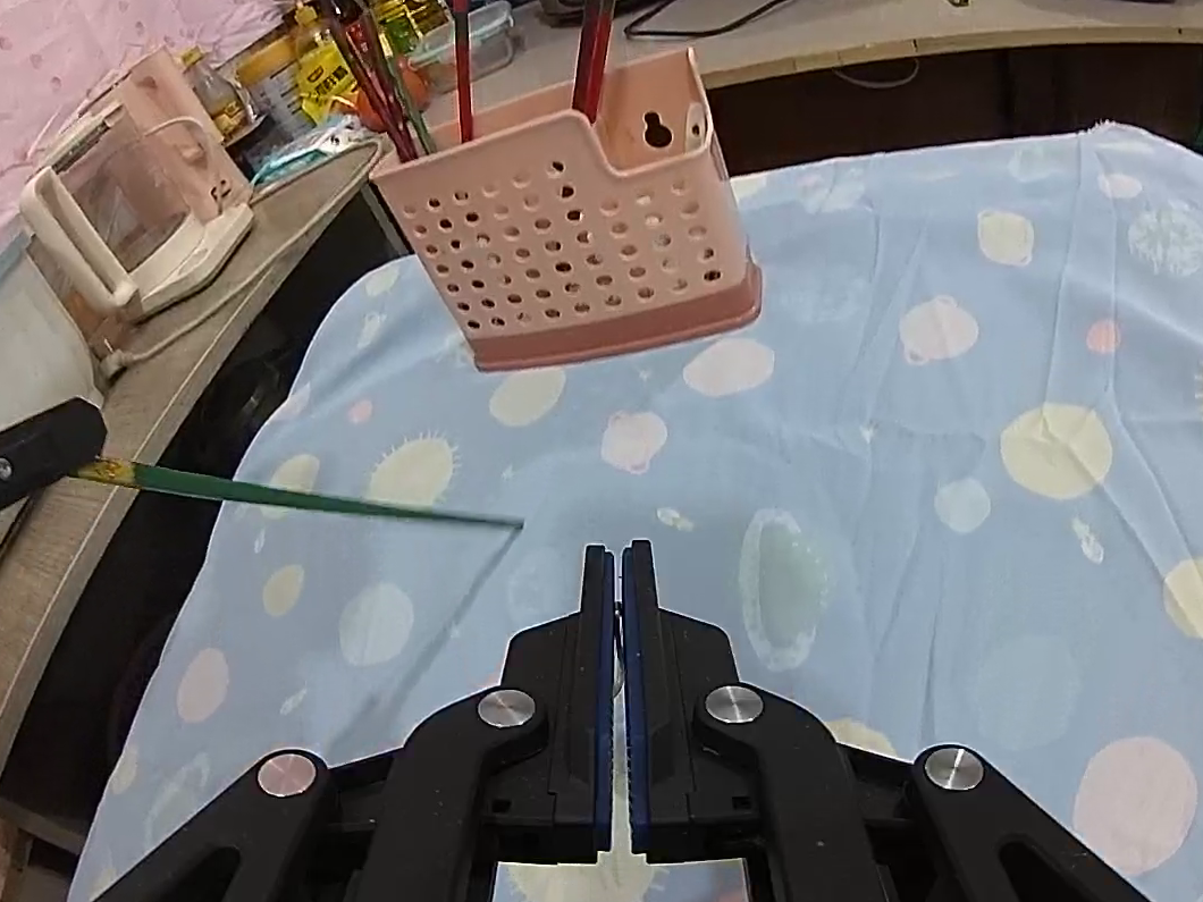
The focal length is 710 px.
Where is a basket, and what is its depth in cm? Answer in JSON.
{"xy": [566, 238], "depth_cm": 36.6}
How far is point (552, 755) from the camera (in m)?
0.074
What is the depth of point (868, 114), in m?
0.702
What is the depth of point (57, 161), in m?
0.501
